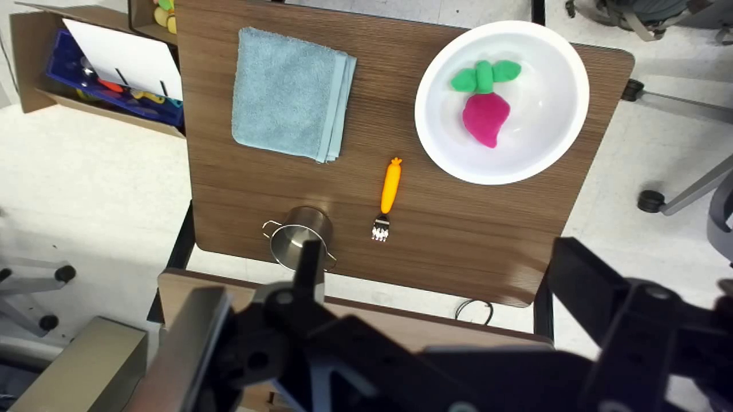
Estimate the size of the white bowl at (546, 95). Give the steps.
True size ~ 20.3 cm
Edges: (477, 28), (526, 177)
Size in pixels = sqrt((526 - 477)**2 + (177 - 28)**2) = 157 px
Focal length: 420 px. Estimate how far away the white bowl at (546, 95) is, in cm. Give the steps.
Depth = focal length * true size / size in pixels = 420 * 20.3 / 157 = 54.3 cm
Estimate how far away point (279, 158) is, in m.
0.68
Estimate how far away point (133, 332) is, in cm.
199.0
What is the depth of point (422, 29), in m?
0.56
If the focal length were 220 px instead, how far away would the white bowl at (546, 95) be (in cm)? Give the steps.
Depth = focal length * true size / size in pixels = 220 * 20.3 / 157 = 28.4 cm
